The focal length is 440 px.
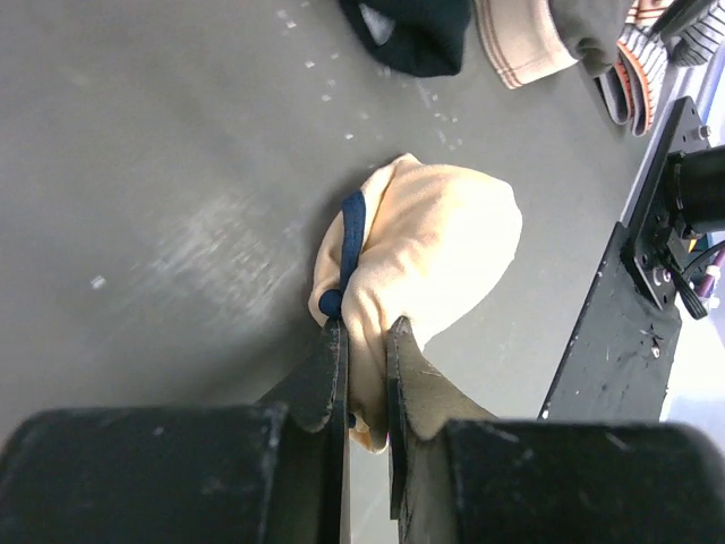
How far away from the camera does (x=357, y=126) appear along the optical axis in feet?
0.561

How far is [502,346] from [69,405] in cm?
17.6

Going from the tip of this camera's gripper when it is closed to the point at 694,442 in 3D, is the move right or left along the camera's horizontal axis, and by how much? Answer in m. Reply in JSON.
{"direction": "right", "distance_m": 0.023}

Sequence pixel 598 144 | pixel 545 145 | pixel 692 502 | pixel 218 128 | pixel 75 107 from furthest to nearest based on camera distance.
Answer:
1. pixel 598 144
2. pixel 545 145
3. pixel 218 128
4. pixel 75 107
5. pixel 692 502

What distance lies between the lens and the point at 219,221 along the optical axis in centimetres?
13.6

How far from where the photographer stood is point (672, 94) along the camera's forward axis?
1.232 ft

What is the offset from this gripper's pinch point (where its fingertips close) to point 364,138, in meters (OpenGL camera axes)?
(-0.003, 0.071, -0.023)

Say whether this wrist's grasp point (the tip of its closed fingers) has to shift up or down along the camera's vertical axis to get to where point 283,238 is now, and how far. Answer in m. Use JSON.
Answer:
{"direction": "up", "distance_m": 0.031}

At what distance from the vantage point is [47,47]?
4.41 inches

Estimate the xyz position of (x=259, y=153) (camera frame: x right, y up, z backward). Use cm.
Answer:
(-3.6, 3.9, -14.6)

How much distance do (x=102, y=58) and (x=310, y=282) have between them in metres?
0.088

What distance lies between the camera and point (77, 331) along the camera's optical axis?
112mm

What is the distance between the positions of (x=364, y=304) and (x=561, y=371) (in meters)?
0.167

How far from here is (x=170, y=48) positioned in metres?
0.130

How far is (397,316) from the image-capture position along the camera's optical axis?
128 millimetres

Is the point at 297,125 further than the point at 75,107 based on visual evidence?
Yes

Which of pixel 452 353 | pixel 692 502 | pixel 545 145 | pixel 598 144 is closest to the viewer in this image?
pixel 692 502

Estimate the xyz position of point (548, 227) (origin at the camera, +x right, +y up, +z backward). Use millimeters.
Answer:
(102, 26, -249)

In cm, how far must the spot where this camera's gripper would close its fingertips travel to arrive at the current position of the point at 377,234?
3.2

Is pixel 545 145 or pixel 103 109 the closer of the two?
pixel 103 109

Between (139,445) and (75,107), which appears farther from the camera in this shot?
(75,107)

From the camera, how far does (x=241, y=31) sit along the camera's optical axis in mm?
144

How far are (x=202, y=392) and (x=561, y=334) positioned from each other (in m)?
0.197

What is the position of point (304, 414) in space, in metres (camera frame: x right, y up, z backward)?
(-0.011, -0.023, -0.073)

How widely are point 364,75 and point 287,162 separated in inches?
2.10

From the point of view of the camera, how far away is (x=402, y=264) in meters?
0.131

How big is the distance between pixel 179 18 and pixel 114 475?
0.142 m
